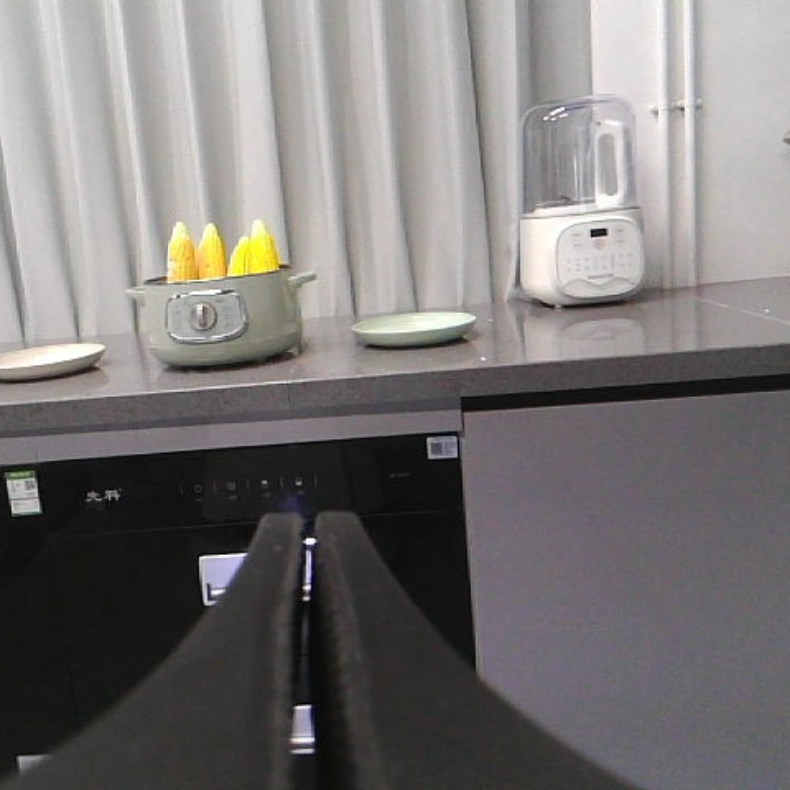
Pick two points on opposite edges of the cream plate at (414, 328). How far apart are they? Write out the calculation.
Actual size ≈ 17.7 cm
Opposite edges: (354, 333), (471, 325)
Apparent size = √((471 − 354)² + (333 − 325)²) = 117 px
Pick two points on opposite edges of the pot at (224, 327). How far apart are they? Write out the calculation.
Actual size ≈ 12.1 cm
Opposite edges: (220, 279), (227, 362)
Apparent size = √((227 − 220)² + (362 − 279)²) = 83 px
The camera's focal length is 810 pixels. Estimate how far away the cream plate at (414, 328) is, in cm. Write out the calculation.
Distance from the camera = focal length × actual size ÷ apparent size = 810 × 17.7 ÷ 117 = 122.5 cm
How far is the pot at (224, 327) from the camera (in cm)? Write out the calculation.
Distance from the camera = focal length × actual size ÷ apparent size = 810 × 12.1 ÷ 83 = 118.1 cm
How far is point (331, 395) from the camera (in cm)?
107.3
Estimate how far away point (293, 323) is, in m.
1.245
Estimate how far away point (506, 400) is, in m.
1.064
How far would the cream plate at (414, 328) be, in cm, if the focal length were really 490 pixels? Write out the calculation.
Distance from the camera = focal length × actual size ÷ apparent size = 490 × 17.7 ÷ 117 = 74.1 cm
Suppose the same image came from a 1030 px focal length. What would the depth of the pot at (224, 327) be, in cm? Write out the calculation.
Distance from the camera = focal length × actual size ÷ apparent size = 1030 × 12.1 ÷ 83 = 150.2 cm
